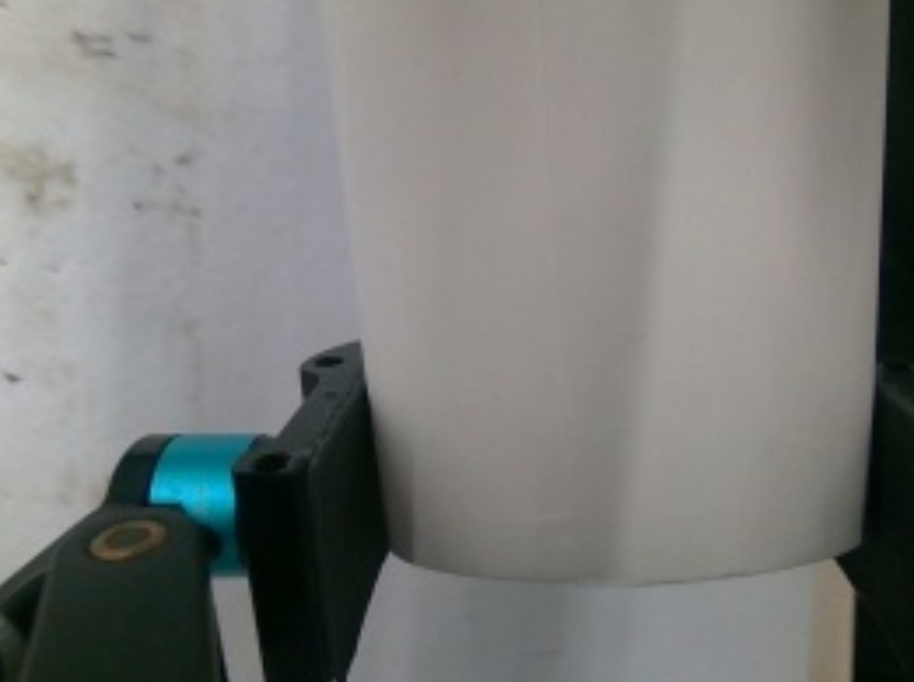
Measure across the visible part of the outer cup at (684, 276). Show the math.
Physical size ≈ 4.8 cm
Edges: (358, 276), (873, 276)
Size in pixels = 873 - 358 = 515 px
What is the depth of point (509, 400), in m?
0.064
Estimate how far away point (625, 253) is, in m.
0.061
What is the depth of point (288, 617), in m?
0.067
